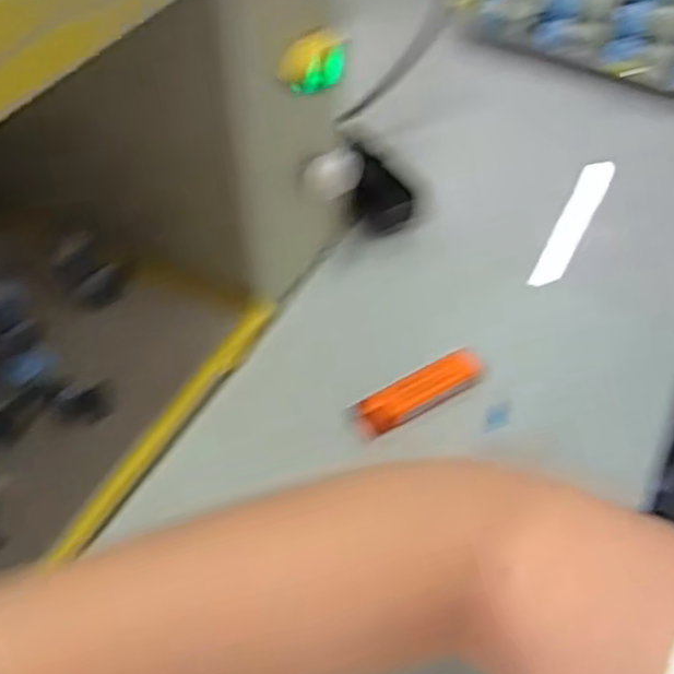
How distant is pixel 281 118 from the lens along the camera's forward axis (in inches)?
18.57

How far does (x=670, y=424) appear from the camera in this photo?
1.545 feet

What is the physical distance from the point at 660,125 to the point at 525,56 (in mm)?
140

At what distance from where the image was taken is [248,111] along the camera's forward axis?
449mm

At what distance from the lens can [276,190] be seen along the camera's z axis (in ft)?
1.623

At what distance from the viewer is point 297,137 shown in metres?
0.497

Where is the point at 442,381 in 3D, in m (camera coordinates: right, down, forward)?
(0.063, 0.027, 0.478)

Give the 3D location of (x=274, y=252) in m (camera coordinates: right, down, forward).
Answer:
(-0.036, -0.050, 0.514)

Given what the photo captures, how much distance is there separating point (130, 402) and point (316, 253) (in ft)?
0.509

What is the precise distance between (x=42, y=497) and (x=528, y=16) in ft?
1.835

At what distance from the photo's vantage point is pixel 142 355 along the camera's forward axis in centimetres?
51.7

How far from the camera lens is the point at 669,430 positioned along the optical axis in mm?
468

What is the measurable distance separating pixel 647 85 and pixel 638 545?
1.784 ft

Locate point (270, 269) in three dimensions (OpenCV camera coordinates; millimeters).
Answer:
(-38, -40, 514)

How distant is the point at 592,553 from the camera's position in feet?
0.825

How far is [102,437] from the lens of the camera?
0.476 meters
